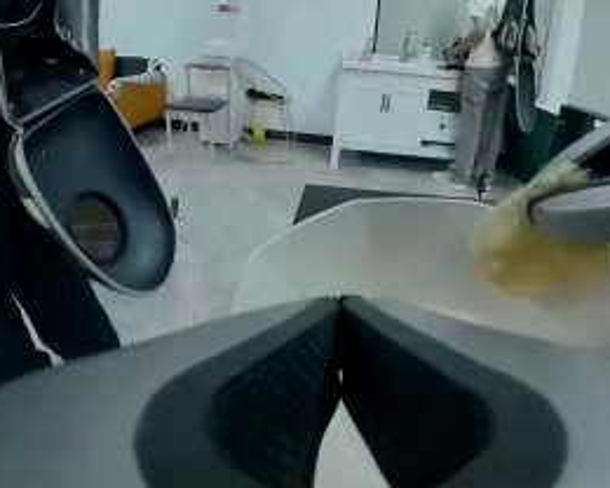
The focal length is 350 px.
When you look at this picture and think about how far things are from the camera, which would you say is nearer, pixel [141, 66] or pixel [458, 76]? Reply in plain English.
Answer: Between pixel [141, 66] and pixel [458, 76], the one closer to the camera is pixel [458, 76].
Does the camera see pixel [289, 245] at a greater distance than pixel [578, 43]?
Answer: no
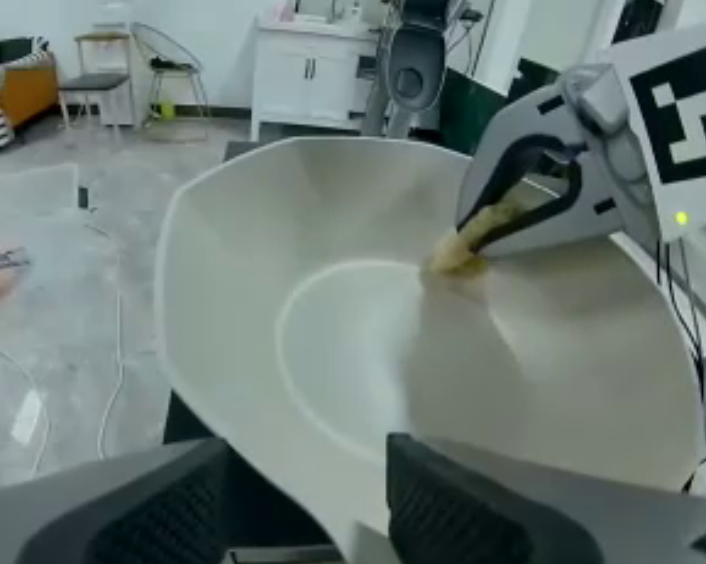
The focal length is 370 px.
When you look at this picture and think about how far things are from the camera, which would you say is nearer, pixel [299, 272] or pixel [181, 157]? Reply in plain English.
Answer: Between pixel [299, 272] and pixel [181, 157], the one closer to the camera is pixel [299, 272].
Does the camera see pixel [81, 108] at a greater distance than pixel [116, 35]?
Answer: yes
